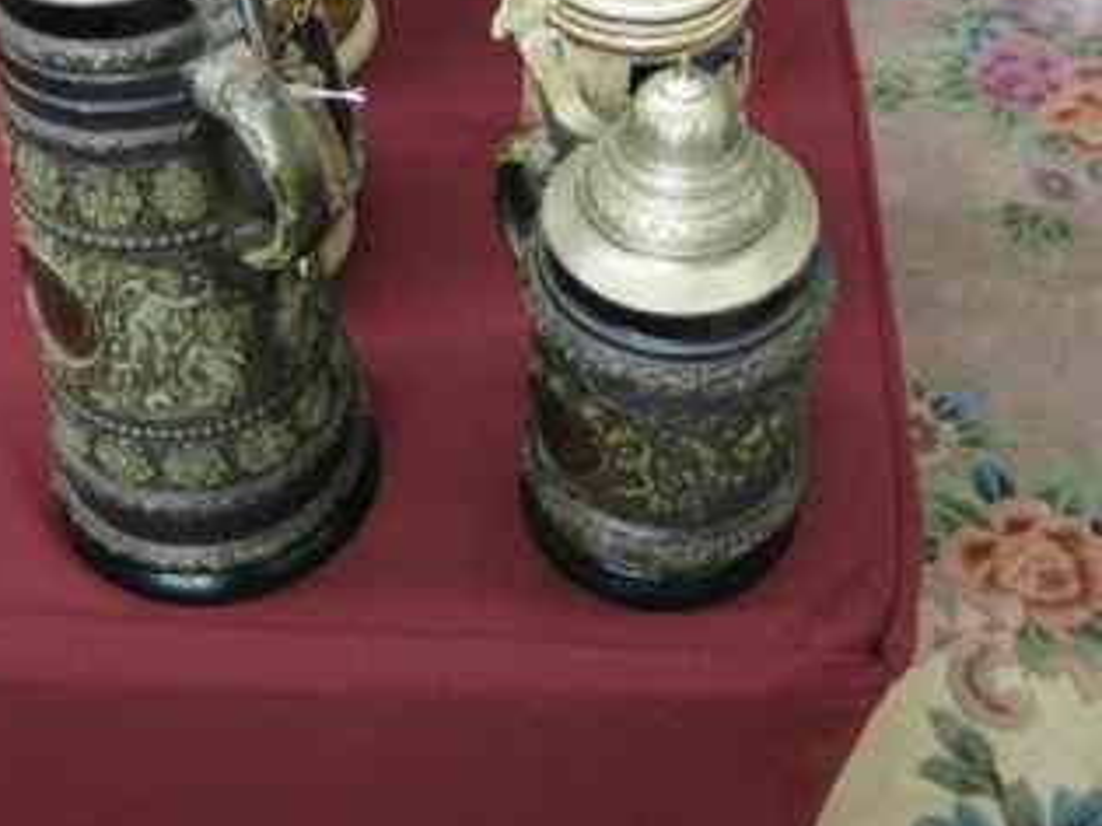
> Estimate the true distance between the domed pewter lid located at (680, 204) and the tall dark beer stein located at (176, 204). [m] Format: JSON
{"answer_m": 0.147}
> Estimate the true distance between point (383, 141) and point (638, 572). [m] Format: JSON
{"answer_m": 0.252}
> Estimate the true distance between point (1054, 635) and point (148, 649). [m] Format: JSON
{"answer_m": 0.608}
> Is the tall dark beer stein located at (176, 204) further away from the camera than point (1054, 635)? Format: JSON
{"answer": false}
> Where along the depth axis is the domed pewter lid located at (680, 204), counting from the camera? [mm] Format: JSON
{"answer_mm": 783}
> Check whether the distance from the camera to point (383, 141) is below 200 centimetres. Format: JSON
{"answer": true}
